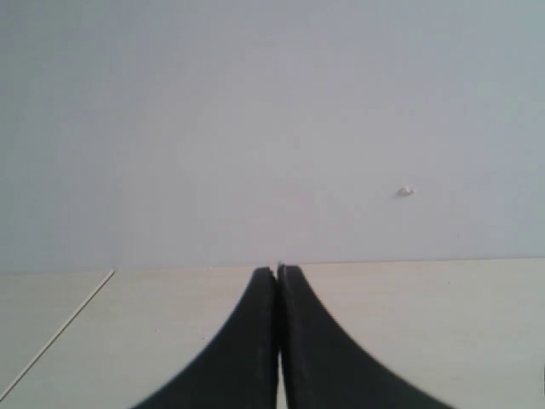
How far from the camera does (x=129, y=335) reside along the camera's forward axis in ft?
1.898

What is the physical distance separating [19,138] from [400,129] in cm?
60.8

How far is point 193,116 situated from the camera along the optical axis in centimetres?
65.4

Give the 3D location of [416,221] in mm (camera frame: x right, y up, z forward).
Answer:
(240, -60, 692)

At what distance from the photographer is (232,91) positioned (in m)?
0.635

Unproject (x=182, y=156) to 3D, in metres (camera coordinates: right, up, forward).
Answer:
(-0.143, 0.048, 0.680)

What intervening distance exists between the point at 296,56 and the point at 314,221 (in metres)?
0.269

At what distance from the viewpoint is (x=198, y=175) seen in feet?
2.266

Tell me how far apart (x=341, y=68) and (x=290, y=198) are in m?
0.220

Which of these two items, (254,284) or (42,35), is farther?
(42,35)

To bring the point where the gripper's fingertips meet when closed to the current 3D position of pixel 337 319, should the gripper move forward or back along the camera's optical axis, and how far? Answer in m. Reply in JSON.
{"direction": "forward", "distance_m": 0.453}

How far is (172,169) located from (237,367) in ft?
2.104

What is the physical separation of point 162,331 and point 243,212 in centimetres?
22.6

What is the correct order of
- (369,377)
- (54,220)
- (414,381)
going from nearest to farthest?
(369,377) → (414,381) → (54,220)

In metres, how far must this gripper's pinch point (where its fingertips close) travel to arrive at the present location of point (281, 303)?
0.026

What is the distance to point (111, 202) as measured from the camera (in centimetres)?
72.1

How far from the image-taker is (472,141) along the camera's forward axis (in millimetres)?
638

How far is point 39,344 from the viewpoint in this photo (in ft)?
1.884

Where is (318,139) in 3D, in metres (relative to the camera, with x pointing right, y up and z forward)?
(0.075, 0.072, 0.654)

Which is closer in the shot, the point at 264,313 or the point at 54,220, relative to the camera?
the point at 264,313

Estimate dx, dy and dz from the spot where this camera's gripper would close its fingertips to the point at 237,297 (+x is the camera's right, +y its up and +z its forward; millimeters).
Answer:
(-54, -142, 530)

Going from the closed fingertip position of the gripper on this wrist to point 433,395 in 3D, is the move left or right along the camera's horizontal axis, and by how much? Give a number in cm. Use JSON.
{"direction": "right", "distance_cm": 16.6}

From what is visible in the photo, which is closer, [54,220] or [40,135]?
[40,135]

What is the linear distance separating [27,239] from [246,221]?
0.399 metres

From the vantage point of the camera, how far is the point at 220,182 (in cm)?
69.3

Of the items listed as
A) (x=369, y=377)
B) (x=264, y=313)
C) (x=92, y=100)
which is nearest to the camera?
(x=369, y=377)

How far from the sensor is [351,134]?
647 mm
